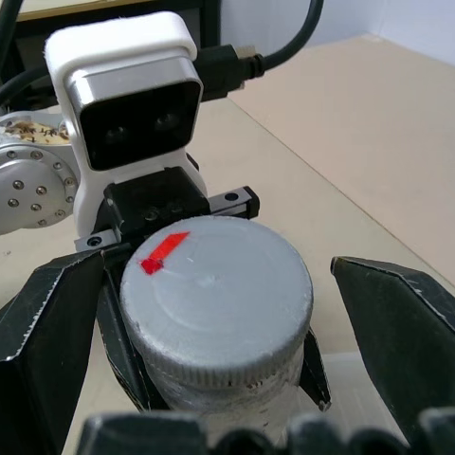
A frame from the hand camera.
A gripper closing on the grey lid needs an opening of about 4.6 centimetres.
